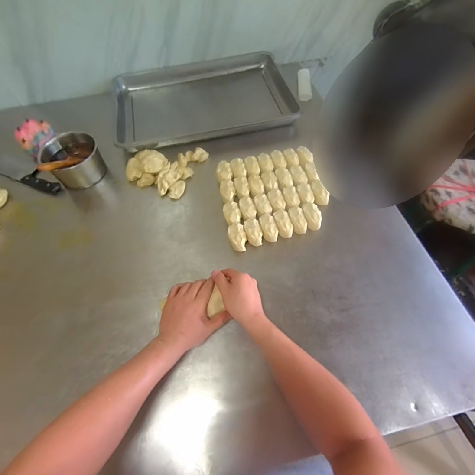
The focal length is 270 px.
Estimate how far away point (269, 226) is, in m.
0.678
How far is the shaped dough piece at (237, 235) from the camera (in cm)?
69.3
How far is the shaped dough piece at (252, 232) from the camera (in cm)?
69.9
